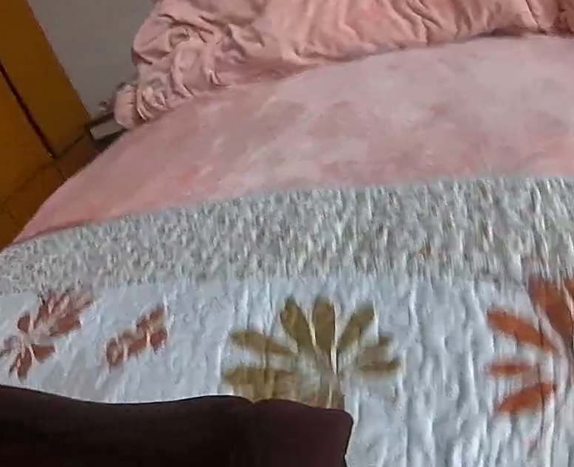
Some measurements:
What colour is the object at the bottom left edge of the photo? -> Very dark maroon, almost black
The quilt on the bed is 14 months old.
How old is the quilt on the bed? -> The quilt is 14 months old.
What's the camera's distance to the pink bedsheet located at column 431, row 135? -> About 60.4cm from the camera.
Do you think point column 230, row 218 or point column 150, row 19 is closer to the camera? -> Point column 230, row 218 is closer to the camera.
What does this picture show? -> It shows a bed with pink bedding and a pale quilt decorated with leaf or petal shapes, with something dark in the foreground.
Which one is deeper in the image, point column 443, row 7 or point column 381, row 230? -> Point column 443, row 7, it's more distant.
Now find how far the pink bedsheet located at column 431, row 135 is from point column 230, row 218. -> Looks like 29.9cm.
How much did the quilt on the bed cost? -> I can't tell from the photo what the quilt cost.
